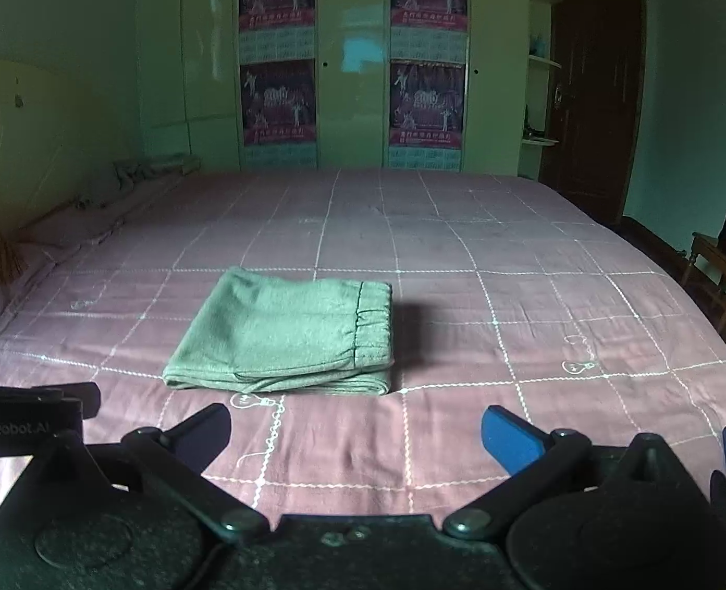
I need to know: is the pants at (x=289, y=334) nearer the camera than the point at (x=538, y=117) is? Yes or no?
yes

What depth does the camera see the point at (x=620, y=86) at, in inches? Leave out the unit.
90.3

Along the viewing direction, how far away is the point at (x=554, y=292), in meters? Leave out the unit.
0.650

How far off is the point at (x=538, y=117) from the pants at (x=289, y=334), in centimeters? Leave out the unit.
269.8

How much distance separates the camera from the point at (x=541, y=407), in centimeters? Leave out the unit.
42.8

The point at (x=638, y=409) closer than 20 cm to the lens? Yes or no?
no

